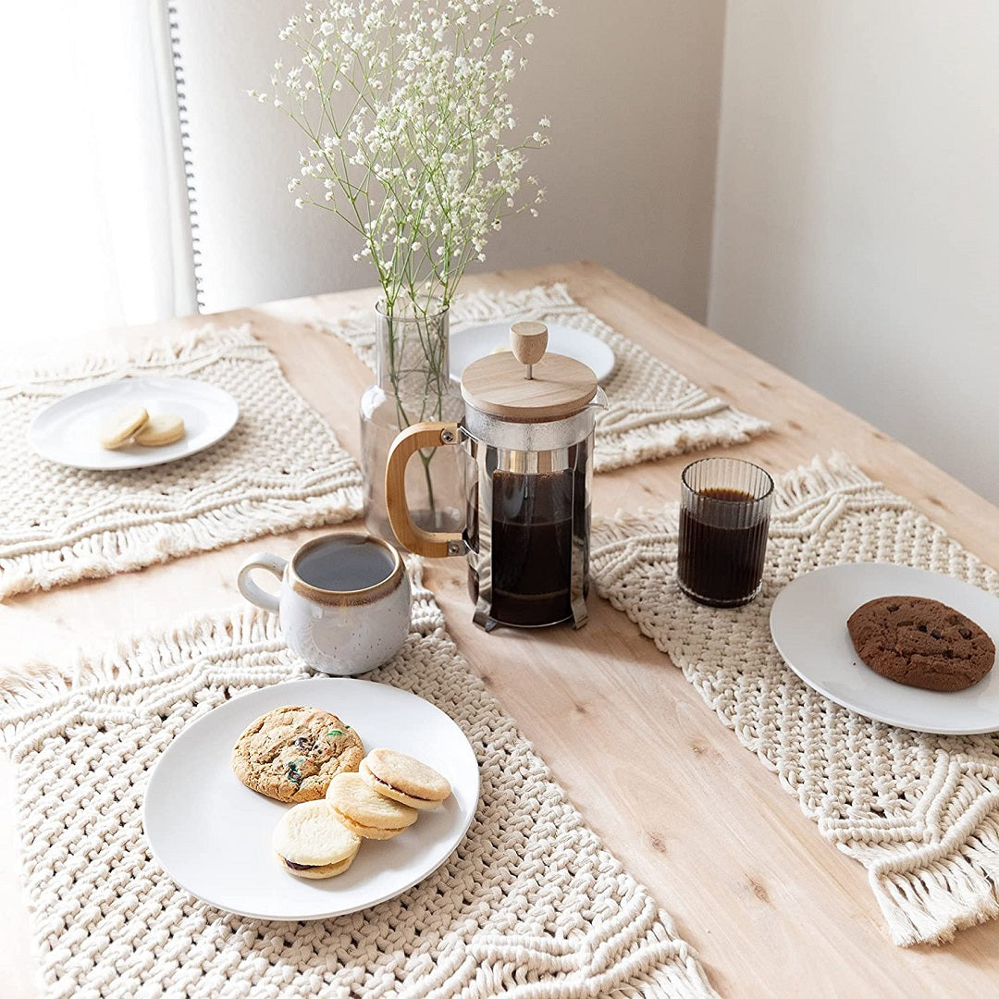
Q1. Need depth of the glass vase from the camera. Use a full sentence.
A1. Relative to the camera, the glass vase sits at a depth of 130.2 centimeters.

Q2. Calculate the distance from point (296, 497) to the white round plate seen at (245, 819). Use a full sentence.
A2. The Euclidean distance from point (296, 497) to the white round plate seen at (245, 819) measures 40.9 centimeters.

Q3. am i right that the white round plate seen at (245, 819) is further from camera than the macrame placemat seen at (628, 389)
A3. No.

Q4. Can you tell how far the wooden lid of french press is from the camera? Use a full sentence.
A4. The distance between the lens and the wooden lid of french press is 119.1 centimeters.

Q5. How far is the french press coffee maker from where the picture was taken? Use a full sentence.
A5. By my estimate, the french press coffee maker is 120.0 centimeters from the camera.

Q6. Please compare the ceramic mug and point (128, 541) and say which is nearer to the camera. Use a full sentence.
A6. When the ceramic mug and point (128, 541) are compared by distance to the camera, the closer is the ceramic mug.

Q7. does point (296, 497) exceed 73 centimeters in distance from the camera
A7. Yes.

